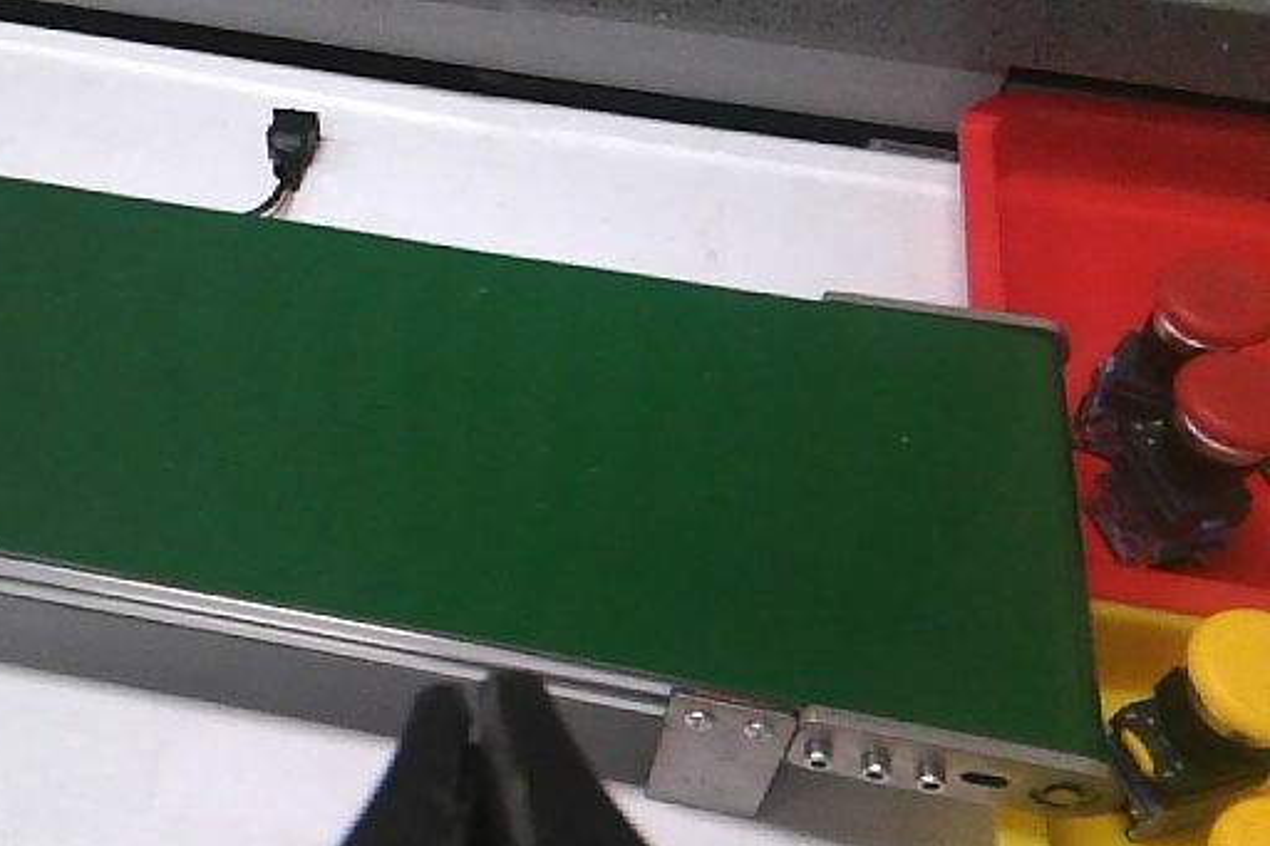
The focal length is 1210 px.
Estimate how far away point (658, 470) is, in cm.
35.8
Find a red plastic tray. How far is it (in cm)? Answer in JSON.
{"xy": [1090, 192], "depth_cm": 52.6}
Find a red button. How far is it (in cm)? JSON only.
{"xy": [1211, 296], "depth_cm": 38.8}
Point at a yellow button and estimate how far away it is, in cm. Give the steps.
Position in the image: (1229, 646)
Endpoints: (1229, 611), (1229, 733)
Size in the image = 733 - 611 = 122 px
Real size ≈ 3.2 cm
Distance from the camera = focal length * real size / size in the image = 1210 * 3.2 / 122 = 31.7 cm
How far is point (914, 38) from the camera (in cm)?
49.7
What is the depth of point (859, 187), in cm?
53.8
